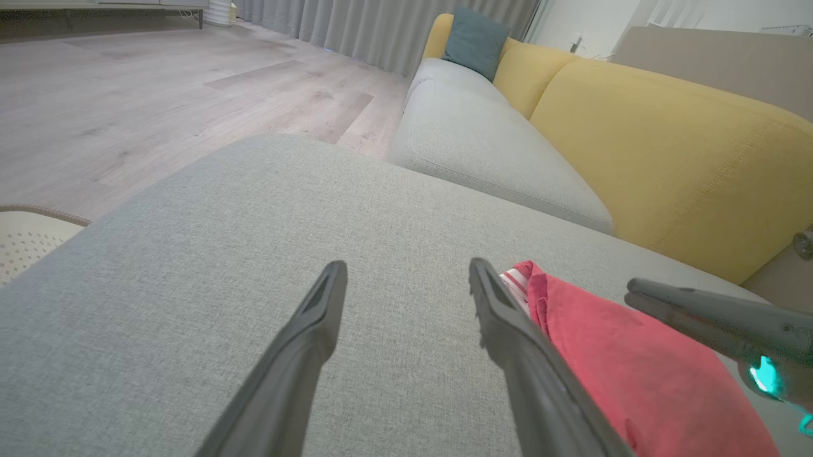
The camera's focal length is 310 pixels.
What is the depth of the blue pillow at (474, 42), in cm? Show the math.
Real span ~ 42.9 cm
Edges: (450, 34), (500, 51)
Span in the image = sqrt((500 - 450)**2 + (51 - 34)**2) = 53 px
Depth = focal length * real span / span in the image = 310 * 42.9 / 53 = 250.9 cm
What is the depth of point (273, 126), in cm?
135.8
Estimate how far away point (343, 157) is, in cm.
46.1
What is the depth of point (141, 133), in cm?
100.6
